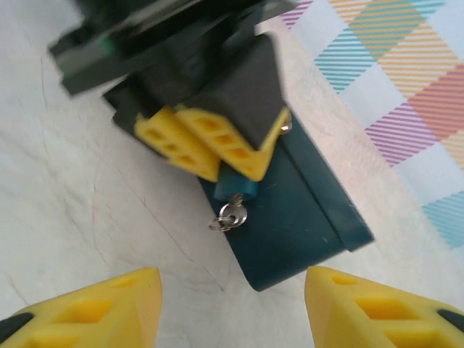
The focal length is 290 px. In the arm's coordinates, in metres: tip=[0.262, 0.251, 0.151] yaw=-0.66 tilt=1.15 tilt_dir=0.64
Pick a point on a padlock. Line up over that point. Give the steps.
Padlock: pixel (235, 187)
Going straight down, the gripper lands at: (129, 331)
Gap right in the image ≈ 0.020 m
Gap up in the image ≈ 0.060 m
Image right, in the arm's axes = (cos(yaw), sin(yaw)) = (cos(-0.66), sin(-0.66)) = (0.790, -0.613)
Image up, in the arm's axes = (-sin(yaw), cos(yaw)) = (0.613, 0.790)
Move = gap right × image right + gap up × image up = 0.020 × (0.790, -0.613) + 0.060 × (0.613, 0.790) = (0.053, 0.035) m
New position = tip + move = (0.262, 0.251) + (0.053, 0.035) = (0.315, 0.286) m
Length of the move = √(0.053² + 0.035²) = 0.064 m
Lined up before the move (within 0.02 m)? 0.064 ≥ 0.02, so no
